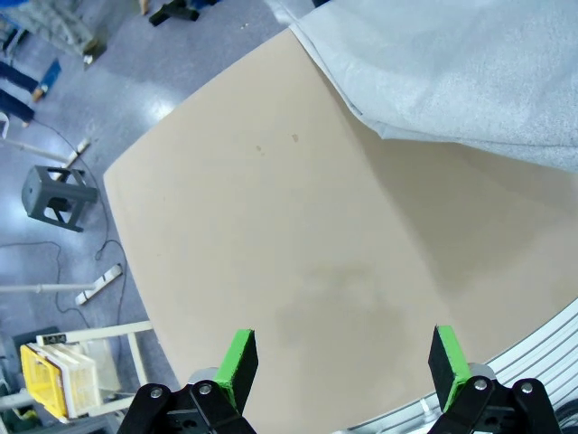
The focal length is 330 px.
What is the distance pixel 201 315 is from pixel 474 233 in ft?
1.346

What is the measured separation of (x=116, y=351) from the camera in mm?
1637

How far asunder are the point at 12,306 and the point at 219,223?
3.153 meters

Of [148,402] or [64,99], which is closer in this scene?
[148,402]

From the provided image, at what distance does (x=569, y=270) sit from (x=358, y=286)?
0.297 meters

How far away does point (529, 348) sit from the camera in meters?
0.429

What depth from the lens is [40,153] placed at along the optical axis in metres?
1.692

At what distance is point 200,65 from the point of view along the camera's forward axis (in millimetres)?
1659

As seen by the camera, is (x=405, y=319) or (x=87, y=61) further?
(x=87, y=61)

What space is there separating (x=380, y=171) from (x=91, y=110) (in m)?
2.285

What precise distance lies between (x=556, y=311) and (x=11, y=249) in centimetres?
357.2

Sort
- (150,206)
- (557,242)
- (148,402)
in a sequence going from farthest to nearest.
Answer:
(150,206) > (557,242) > (148,402)

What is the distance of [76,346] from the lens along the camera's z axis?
1260 millimetres

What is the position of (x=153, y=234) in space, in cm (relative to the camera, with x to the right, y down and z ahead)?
(-23.1, 2.3, 53.2)

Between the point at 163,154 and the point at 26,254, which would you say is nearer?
the point at 163,154

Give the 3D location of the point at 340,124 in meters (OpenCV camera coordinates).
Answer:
(0.074, -0.136, 0.440)

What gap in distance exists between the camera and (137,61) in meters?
1.843

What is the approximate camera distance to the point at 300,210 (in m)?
0.448

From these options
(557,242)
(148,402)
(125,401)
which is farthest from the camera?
(125,401)

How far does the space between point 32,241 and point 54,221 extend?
850 mm

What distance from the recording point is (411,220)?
396mm

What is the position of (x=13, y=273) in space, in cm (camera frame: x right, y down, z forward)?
(-254.5, 48.2, 224.3)

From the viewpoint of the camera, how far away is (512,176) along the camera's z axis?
0.354 meters
